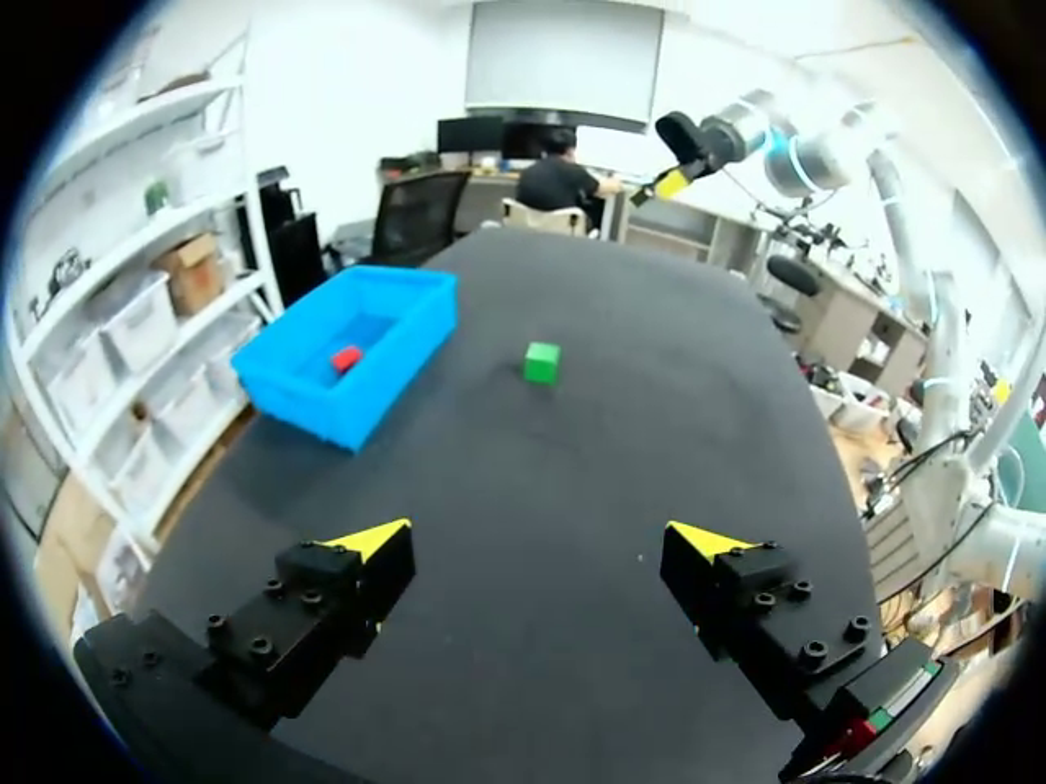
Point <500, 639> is 0 millimetres above the tabletop.
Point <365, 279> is 59 millimetres above the tabletop.
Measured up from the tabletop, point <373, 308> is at 16 millimetres.
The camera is 226 millimetres above the tabletop.
